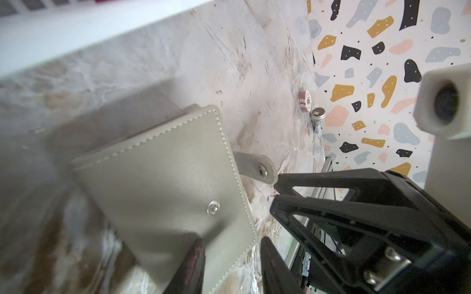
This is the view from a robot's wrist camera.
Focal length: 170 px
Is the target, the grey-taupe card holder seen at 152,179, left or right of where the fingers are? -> Left, no doubt.
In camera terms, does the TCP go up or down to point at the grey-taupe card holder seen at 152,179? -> Shift up, then it points at the grey-taupe card holder seen at 152,179.
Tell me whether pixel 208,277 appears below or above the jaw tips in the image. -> In the image, pixel 208,277 is below the jaw tips.
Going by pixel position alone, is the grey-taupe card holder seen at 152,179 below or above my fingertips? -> The grey-taupe card holder seen at 152,179 appears above the fingertips in the photo.
